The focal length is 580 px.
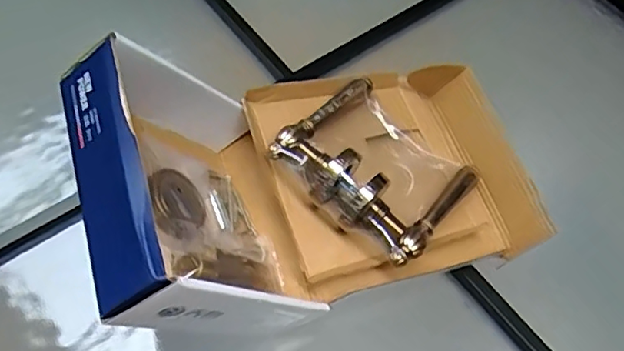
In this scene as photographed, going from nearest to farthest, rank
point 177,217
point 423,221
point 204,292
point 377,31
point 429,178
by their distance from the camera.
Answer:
point 204,292, point 177,217, point 423,221, point 429,178, point 377,31

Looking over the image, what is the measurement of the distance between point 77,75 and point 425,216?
0.914 ft

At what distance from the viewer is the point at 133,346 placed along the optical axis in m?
0.56

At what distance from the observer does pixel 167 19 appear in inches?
49.00

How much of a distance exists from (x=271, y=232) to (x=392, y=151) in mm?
134

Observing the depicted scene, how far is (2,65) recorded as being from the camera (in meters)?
1.19

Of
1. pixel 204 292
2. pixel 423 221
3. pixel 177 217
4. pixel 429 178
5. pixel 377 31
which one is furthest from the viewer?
pixel 377 31

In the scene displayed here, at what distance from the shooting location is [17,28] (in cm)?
110.9

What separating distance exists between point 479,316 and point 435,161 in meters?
0.14

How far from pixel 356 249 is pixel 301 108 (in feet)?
0.46

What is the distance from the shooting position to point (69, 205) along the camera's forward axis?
48.8cm

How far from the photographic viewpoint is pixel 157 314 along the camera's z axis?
325 millimetres

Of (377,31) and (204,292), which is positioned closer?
(204,292)

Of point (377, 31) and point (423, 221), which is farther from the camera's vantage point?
point (377, 31)

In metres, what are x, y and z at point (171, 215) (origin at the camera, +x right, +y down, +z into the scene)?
(-0.099, 0.029, 0.414)

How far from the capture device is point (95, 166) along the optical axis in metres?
0.36

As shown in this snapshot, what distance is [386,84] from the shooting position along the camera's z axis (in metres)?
0.57

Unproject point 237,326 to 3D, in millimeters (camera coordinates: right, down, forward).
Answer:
(-50, 101, 392)

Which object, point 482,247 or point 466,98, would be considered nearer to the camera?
point 482,247

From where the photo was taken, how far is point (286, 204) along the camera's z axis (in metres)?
0.48

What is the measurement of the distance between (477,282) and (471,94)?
0.18m

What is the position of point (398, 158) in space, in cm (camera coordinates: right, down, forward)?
(7.7, -1.5, 52.3)

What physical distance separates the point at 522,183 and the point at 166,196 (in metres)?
0.29
